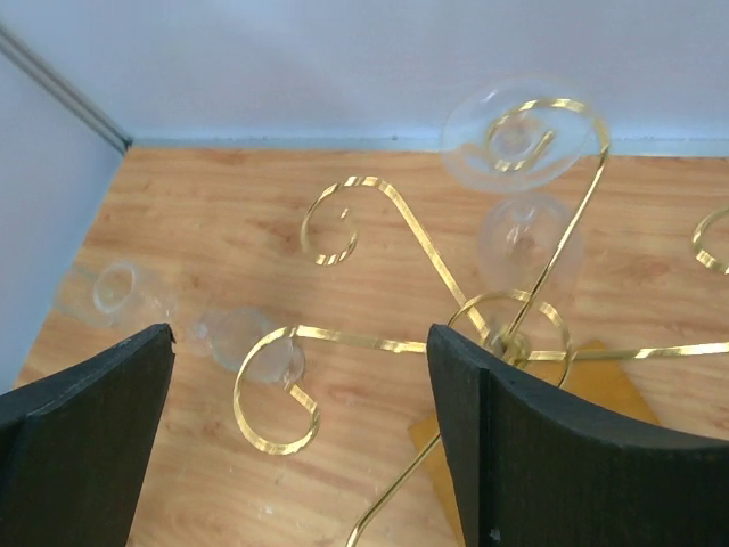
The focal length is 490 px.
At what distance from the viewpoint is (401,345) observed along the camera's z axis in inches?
22.44

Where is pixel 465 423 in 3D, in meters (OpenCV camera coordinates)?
(0.022, 0.034, 0.113)

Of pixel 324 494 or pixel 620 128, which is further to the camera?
pixel 620 128

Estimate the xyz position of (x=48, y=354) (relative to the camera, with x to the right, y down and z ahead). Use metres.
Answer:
(-0.517, 0.134, 0.752)

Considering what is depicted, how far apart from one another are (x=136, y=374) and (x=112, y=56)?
2.497 feet

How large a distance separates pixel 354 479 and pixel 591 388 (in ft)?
0.844

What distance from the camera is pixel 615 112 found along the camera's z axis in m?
0.577

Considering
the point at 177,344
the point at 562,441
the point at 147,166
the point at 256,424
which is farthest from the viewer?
the point at 147,166

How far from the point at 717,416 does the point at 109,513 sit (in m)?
0.524

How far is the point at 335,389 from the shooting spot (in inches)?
22.90

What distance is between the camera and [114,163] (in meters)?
0.931

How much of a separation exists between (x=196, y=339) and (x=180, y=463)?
0.165 m

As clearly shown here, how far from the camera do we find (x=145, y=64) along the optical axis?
27.56 inches

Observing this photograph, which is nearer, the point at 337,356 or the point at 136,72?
the point at 337,356

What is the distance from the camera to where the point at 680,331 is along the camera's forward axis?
1.645 ft

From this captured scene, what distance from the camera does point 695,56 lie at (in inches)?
19.37

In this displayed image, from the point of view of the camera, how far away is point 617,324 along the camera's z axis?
0.520 metres
